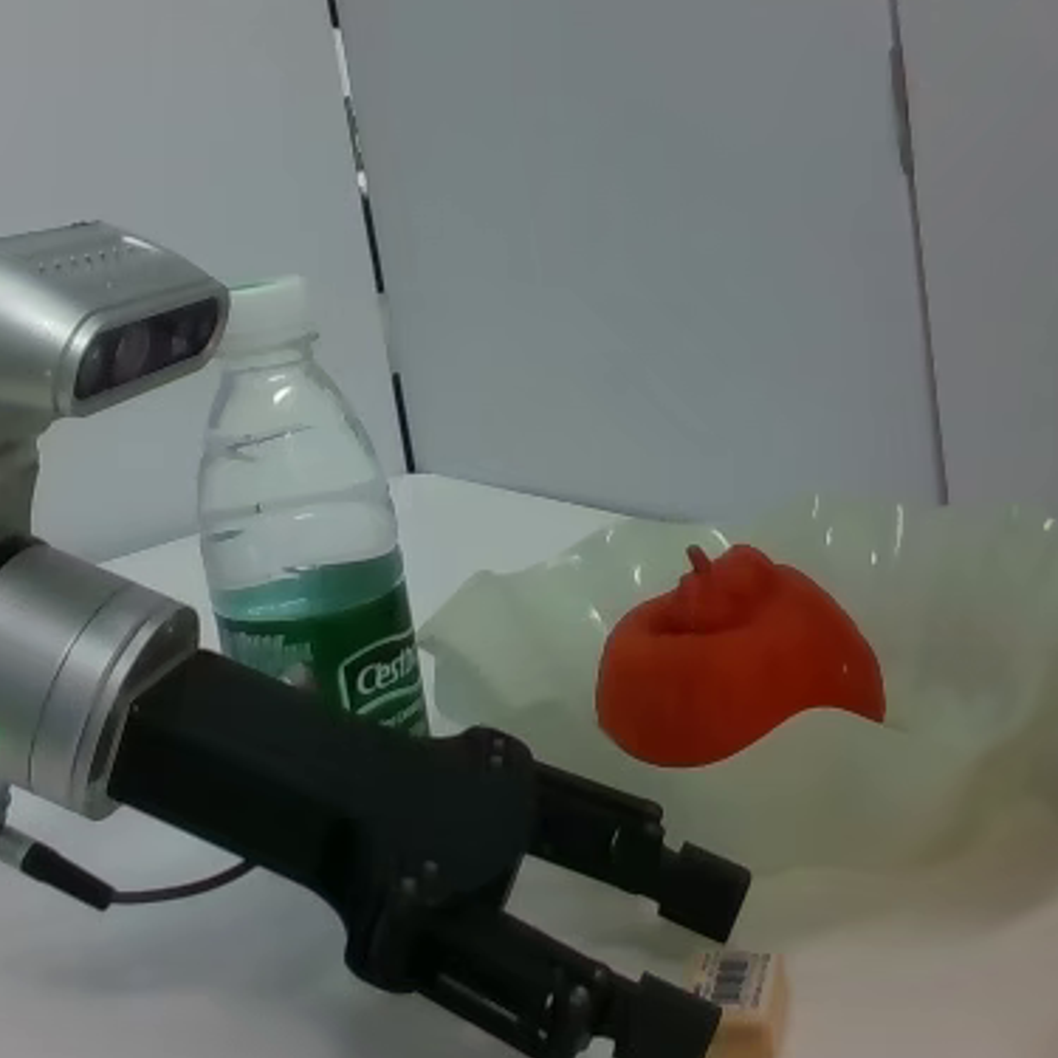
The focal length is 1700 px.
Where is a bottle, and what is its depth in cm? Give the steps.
Position in the image: (300, 512)
Endpoints: (200, 530), (389, 500)
Size in pixels = √((389 - 200)² + (530 - 500)²) = 191 px
Real size ≈ 5.7 cm
Distance from the camera = focal length × real size / size in pixels = 1700 × 5.7 / 191 = 50.7 cm
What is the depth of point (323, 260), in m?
0.986
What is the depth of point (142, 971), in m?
0.480
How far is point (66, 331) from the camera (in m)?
0.372
